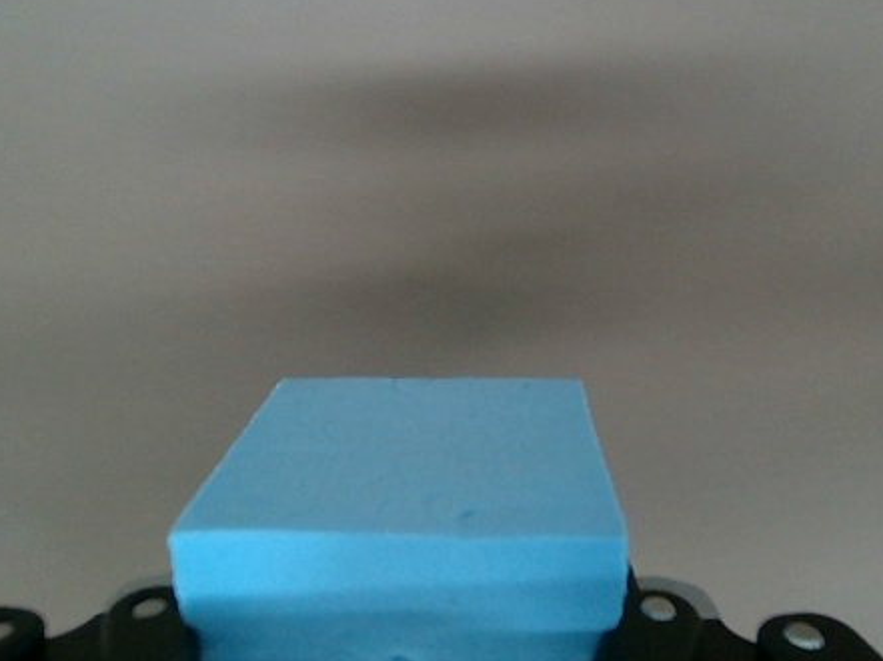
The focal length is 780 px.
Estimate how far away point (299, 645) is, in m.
0.105
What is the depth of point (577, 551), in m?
0.104
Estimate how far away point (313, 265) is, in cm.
33.8
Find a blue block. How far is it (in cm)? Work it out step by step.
Position in the image: (399, 539)
Edge pixels: (171, 543), (625, 543)
Span in the image = 625 − 171 = 454 px
True span ≈ 6.1 cm
Distance = focal length × true span / span in the image = 780 × 6.1 / 454 = 10.5 cm
